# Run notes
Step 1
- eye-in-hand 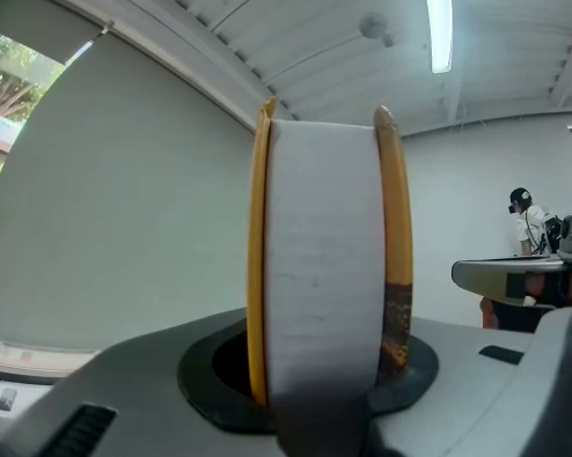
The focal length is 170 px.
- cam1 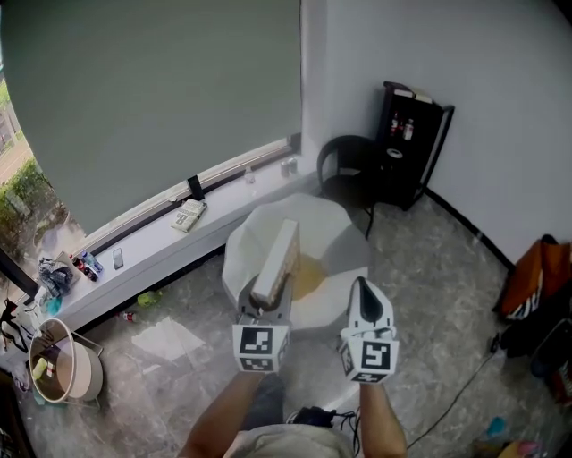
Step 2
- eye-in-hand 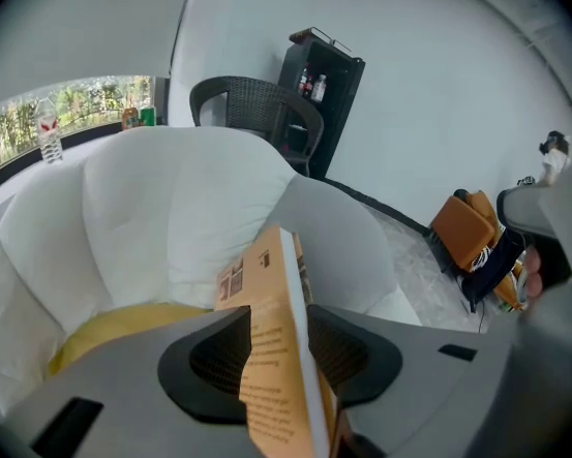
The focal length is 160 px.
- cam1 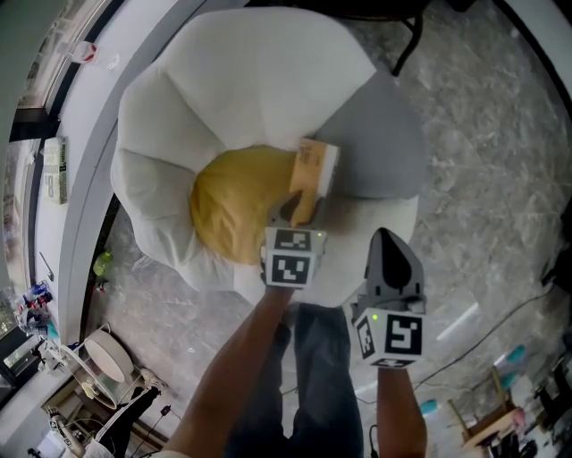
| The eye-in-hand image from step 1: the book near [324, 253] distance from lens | 0.07 m |
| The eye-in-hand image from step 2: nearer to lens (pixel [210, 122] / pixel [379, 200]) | pixel [210, 122] |
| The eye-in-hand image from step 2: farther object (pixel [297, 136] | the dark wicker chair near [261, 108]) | pixel [297, 136] |
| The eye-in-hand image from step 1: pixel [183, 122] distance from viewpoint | 1.12 m |
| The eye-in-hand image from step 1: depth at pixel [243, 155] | 1.65 m |
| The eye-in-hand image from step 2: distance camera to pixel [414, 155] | 1.14 m |
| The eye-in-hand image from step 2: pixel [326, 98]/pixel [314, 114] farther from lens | pixel [326, 98] |
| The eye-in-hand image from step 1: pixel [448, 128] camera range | 1.50 m |
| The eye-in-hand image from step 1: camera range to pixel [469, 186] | 1.35 m |
